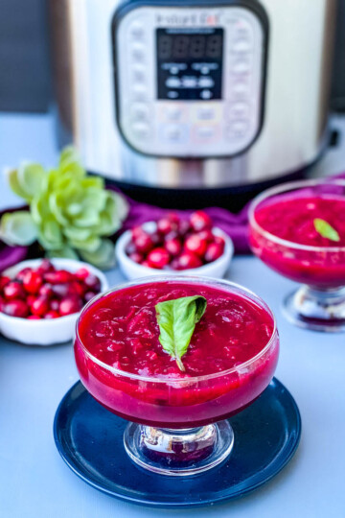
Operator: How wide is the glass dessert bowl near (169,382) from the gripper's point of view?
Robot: 0.108 metres
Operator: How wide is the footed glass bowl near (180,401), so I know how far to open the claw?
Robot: 0.108 metres
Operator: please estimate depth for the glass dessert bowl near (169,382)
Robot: 0.604 metres
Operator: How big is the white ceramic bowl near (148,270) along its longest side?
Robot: 0.081 metres
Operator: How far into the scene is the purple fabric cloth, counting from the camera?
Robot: 0.895 metres
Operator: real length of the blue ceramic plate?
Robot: 0.133 metres
